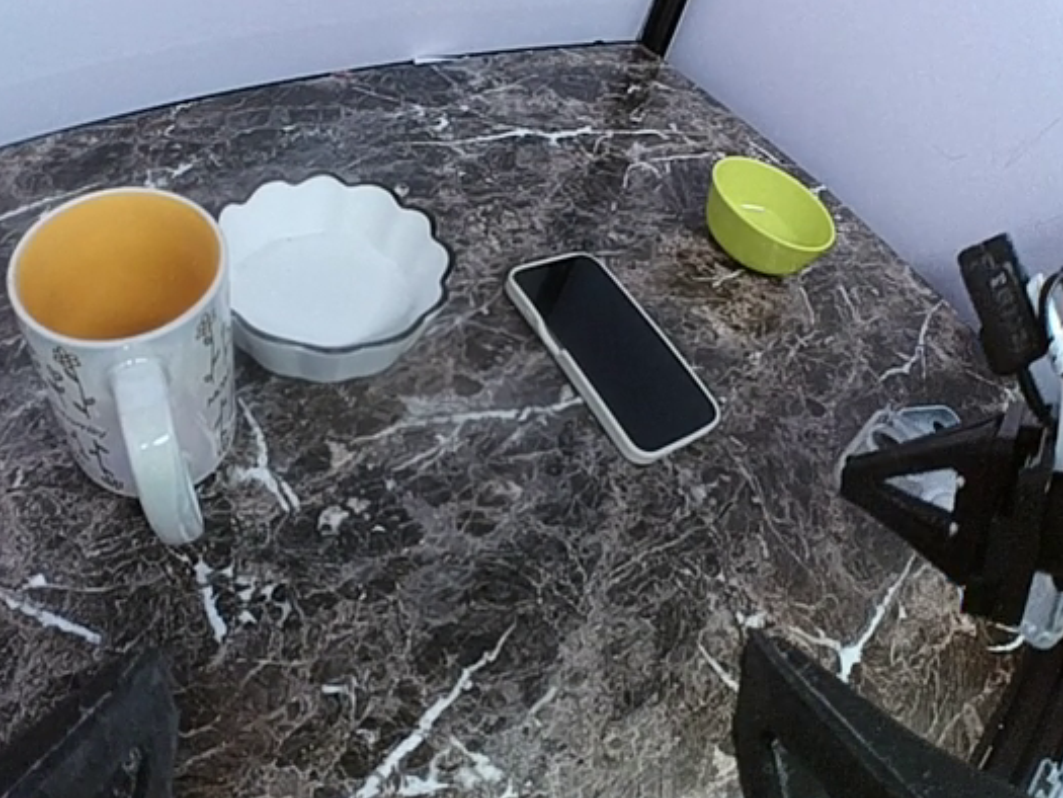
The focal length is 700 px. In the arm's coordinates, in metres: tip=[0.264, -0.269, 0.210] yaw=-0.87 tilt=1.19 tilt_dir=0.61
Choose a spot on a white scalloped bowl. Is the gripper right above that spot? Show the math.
White scalloped bowl: pixel (339, 270)
Where the gripper would land: (352, 796)
Offset right in the image ≈ -0.028 m
Offset up in the image ≈ 0.284 m
Image right, in the arm's axes = (cos(yaw), sin(yaw)) = (cos(-0.87), sin(-0.87)) = (0.645, -0.764)
Image up, in the arm's axes = (-sin(yaw), cos(yaw)) = (0.764, 0.645)
Move = offset right × image right + offset up × image up = -0.028 × (0.645, -0.764) + 0.284 × (0.764, 0.645) = (0.199, 0.205) m
Goal = tip + move = (0.264, -0.269) + (0.199, 0.205) = (0.463, -0.064) m
Length of the move = √(0.199² + 0.205²) = 0.286 m
Lined up (within 0.02 m)? 0.286 ≥ 0.02, so no
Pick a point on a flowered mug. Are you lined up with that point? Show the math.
Flowered mug: pixel (118, 276)
Where the gripper would land: (352, 796)
Offset right in the image ≈ -0.126 m
Offset up in the image ≈ 0.189 m
Image right, in the arm's axes = (cos(yaw), sin(yaw)) = (cos(-0.87), sin(-0.87)) = (0.645, -0.764)
Image up, in the arm's axes = (-sin(yaw), cos(yaw)) = (0.764, 0.645)
Move = offset right × image right + offset up × image up = -0.126 × (0.645, -0.764) + 0.189 × (0.764, 0.645) = (0.063, 0.218) m
Goal = tip + move = (0.264, -0.269) + (0.063, 0.218) = (0.327, -0.051) m
Length of the move = √(0.063² + 0.218²) = 0.227 m
Lined up (within 0.02 m)? 0.227 ≥ 0.02, so no
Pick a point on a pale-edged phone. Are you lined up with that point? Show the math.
Pale-edged phone: pixel (640, 387)
Where the gripper would land: (352, 796)
Offset right in the image ≈ 0.152 m
Offset up in the image ≈ 0.220 m
Image right, in the arm's axes = (cos(yaw), sin(yaw)) = (cos(-0.87), sin(-0.87)) = (0.645, -0.764)
Image up, in the arm's axes = (-sin(yaw), cos(yaw)) = (0.764, 0.645)
Move = offset right × image right + offset up × image up = 0.152 × (0.645, -0.764) + 0.220 × (0.764, 0.645) = (0.266, 0.026) m
Goal = tip + move = (0.264, -0.269) + (0.266, 0.026) = (0.530, -0.243) m
Length of the move = √(0.266² + 0.026²) = 0.267 m
Lined up (within 0.02 m)? 0.267 ≥ 0.02, so no
